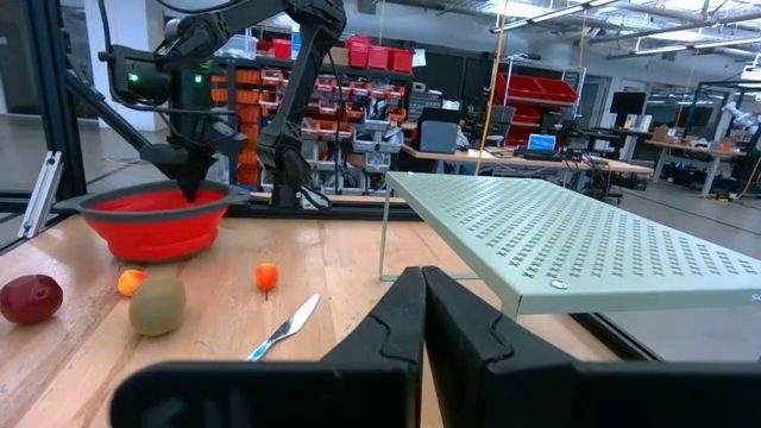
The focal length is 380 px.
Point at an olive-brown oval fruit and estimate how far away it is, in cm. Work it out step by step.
Location: (157, 303)
Opposite edges: (157, 277), (157, 334)
Apparent size = 334 - 277 = 57 px
Physical size: about 5.6 cm
Depth = focal length * physical size / apparent size = 380 * 5.6 / 57 = 37.3 cm
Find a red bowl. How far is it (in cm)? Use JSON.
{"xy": [157, 227], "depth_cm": 48.7}
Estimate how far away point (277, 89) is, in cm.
234.8
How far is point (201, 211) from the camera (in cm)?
50.8
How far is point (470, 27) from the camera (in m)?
4.956
